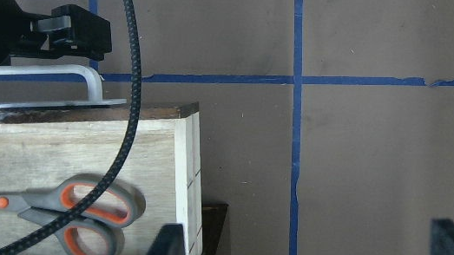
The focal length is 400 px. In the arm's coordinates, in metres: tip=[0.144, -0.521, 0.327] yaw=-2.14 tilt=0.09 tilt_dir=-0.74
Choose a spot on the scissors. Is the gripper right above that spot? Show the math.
Scissors: at (100, 225)
Spot straight below the gripper: (282, 128)
Error right in the image ≈ -0.171 m
Error up in the image ≈ -0.070 m
Image right, in the arm's axes = (cos(yaw), sin(yaw)) = (cos(-2.14), sin(-2.14)) = (-0.539, -0.842)
Image up, in the arm's axes = (-sin(yaw), cos(yaw)) = (0.842, -0.539)
Move = error right · image right + error up · image up = -0.171 · (-0.539, -0.842) + (-0.070) · (0.842, -0.539) = (0.033, 0.182) m
Goal = tip + move = (0.144, -0.521) + (0.033, 0.182) = (0.177, -0.339) m
Distance to move = √(0.033² + 0.182²) = 0.185 m
Lined up (within 0.02 m)? 0.185 ≥ 0.02, so no
